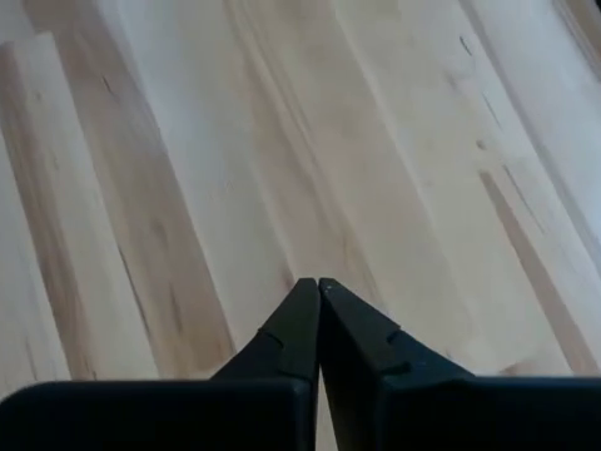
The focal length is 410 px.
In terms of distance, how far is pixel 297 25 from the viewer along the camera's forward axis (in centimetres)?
26.8

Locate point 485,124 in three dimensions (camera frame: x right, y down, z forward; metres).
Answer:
(0.120, -0.066, 0.269)

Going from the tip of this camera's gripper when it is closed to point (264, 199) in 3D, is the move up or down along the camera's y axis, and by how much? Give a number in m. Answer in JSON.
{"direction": "up", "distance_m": 0.034}

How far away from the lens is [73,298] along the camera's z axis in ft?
0.718

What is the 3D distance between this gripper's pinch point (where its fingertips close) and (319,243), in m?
0.132

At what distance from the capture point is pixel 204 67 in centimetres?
25.5

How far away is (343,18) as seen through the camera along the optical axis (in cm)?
27.3

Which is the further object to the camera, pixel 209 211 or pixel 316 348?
pixel 209 211

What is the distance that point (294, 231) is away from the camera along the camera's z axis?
9.49 inches

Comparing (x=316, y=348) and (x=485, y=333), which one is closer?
(x=316, y=348)

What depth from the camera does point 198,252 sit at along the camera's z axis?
0.232m

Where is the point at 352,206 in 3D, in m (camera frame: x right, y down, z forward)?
(0.031, -0.012, 0.248)

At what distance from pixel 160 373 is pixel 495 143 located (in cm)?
24.7

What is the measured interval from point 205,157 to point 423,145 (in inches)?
5.38

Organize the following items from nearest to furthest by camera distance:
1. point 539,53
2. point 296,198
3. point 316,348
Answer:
1. point 316,348
2. point 296,198
3. point 539,53

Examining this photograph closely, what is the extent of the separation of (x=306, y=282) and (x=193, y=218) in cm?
14.9

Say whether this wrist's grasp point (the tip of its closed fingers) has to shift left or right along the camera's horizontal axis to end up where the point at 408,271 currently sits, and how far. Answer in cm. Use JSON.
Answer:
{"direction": "right", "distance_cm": 5.8}

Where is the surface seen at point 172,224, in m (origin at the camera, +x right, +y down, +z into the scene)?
(-0.075, 0.000, 0.233)

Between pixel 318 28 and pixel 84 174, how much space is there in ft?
0.577

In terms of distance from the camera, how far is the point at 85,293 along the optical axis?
220 millimetres

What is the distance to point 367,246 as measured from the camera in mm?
244

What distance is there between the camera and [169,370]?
0.715ft

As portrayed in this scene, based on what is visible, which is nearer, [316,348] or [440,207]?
[316,348]

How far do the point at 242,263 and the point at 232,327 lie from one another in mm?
36

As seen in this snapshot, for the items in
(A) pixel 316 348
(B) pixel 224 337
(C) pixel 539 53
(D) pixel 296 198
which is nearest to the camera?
(A) pixel 316 348

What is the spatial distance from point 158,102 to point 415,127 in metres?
0.162

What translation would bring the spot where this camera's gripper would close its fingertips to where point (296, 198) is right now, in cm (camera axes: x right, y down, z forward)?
(-0.9, -3.5, 13.6)
